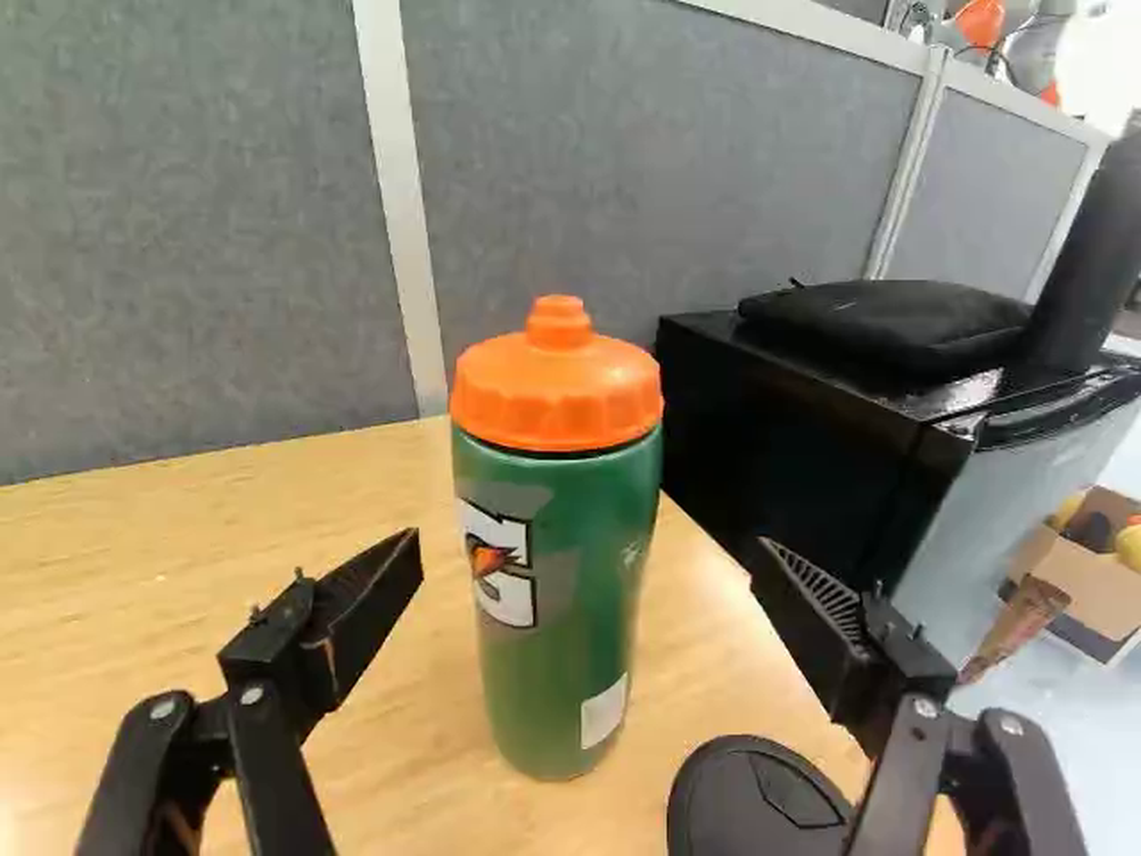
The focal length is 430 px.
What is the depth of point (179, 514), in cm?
36.0
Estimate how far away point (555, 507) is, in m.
0.119
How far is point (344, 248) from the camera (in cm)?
44.3
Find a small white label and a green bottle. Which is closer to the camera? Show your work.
Small white label: pixel (603, 712), depth ≈ 18.1 cm
Green bottle: pixel (557, 402), depth ≈ 11.0 cm
Depths: 11.0 < 18.1
Closer to the camera: green bottle
